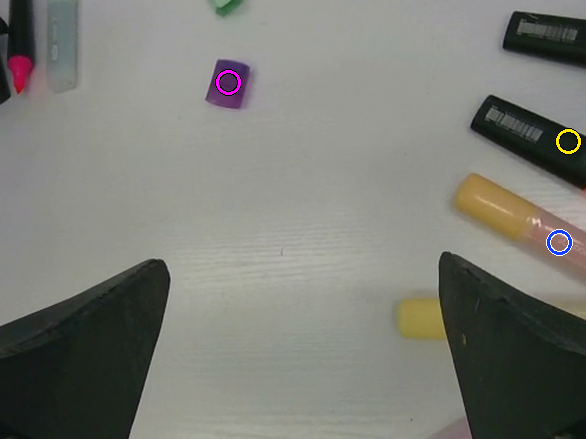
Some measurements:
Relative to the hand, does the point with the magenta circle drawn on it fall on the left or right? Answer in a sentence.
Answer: The point with the magenta circle drawn on it lies to the gripper's left.
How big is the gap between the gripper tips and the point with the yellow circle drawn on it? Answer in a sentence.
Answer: The gap between the jaw tips and the point with the yellow circle drawn on it is about 7.4 inches.
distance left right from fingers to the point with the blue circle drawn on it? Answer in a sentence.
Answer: The lateral move that lines the hand up with the point with the blue circle drawn on it is 5.3 inches to the right.
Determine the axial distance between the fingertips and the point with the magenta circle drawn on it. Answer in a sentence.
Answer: Moving straight along its axis, the tool tip reaches the level of the point with the magenta circle drawn on it after 7.6 inches.
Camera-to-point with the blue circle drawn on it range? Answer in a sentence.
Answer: As far as I can tell, the point with the blue circle drawn on it is 9.9 inches from the camera.
